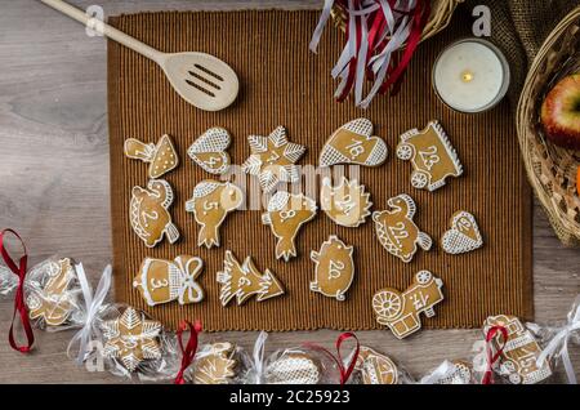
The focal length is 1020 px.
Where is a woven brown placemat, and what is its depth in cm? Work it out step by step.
Location: (309, 123)
Edge pixels: (108, 96), (530, 258)
Span in the image = √((530 − 108)² + (258 − 96)²) = 452 px
Actual span ≈ 48.7 cm
Distance = focal length × actual span / span in the image = 1020 × 48.7 / 452 = 109.9 cm
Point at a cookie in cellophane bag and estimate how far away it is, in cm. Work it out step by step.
Location: (137, 344)
Edge pixels: (101, 319), (174, 373)
Span in the image = √((174 − 101)² + (373 − 319)²) = 91 px
Actual span ≈ 9.9 cm
Distance = focal length × actual span / span in the image = 1020 × 9.9 / 91 = 111.0 cm
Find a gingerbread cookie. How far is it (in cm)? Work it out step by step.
Location: (407, 304)
Edge pixels: (379, 322), (442, 281)
Span in the image = √((442 − 379)² + (322 − 281)²) = 75 px
Actual span ≈ 8.1 cm
Distance = focal length × actual span / span in the image = 1020 × 8.1 / 75 = 110.2 cm
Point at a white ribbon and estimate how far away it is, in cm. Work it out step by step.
Location: (90, 308)
Edge pixels: (79, 364), (107, 266)
Span in the image = √((107 − 79)² + (364 − 266)²) = 102 px
Actual span ≈ 11.1 cm
Distance = focal length × actual span / span in the image = 1020 × 11.1 / 102 = 111.0 cm
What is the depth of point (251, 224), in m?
1.107
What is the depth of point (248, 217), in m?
1.107
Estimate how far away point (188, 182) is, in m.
1.109
